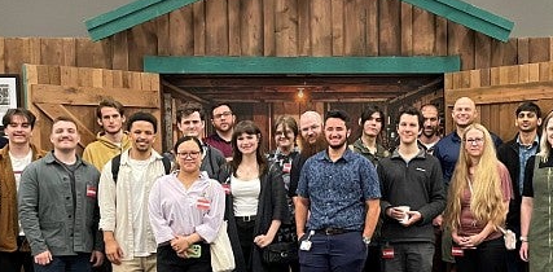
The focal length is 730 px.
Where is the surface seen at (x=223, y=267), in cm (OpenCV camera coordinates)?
(-32, 79, 433)

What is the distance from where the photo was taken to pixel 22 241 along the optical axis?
4870 millimetres

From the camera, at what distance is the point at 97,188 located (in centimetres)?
470

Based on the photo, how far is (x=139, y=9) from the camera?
6.35 m

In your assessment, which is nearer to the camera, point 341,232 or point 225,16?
point 341,232

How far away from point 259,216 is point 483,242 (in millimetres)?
1484

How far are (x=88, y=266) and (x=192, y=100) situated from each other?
2.36 metres

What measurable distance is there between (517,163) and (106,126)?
2887 mm

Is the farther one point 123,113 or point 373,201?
point 123,113

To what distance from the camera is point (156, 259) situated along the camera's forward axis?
4632mm

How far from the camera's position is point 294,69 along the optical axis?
6533 millimetres

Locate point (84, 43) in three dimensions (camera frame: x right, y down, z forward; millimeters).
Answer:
(-1684, -810, 6492)

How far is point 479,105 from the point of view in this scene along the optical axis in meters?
6.24

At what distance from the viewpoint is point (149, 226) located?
15.1 ft

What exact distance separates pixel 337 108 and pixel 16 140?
299 cm

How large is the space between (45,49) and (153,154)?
7.52ft

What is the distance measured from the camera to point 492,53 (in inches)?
258

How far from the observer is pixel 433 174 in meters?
4.72

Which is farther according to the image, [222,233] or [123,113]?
[123,113]

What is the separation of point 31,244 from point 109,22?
8.01ft

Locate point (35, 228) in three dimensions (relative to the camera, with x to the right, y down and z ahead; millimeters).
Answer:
(-1501, 579, 4544)
